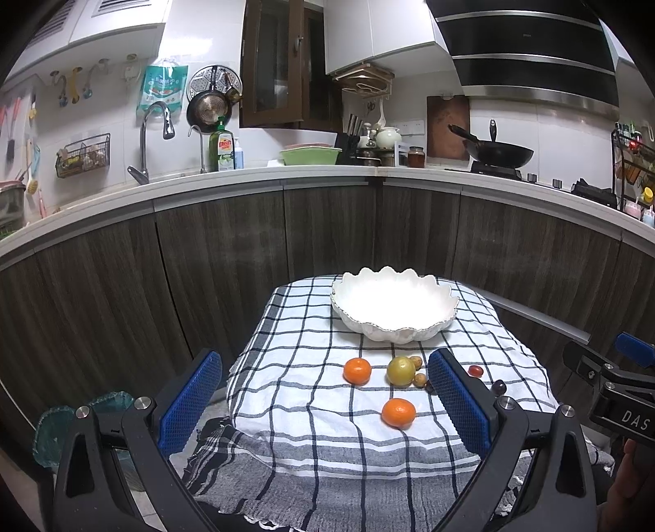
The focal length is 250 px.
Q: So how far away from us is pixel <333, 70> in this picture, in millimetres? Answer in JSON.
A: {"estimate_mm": 1156}
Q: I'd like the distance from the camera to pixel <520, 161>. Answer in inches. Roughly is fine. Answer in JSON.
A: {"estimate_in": 27}
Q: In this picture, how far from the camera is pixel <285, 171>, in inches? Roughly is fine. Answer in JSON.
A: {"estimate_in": 28}
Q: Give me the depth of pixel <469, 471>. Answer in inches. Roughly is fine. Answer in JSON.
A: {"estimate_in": 8}
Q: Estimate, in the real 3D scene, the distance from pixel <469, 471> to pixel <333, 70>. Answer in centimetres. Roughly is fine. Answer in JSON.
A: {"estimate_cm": 180}
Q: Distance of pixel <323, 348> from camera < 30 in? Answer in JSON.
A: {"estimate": true}
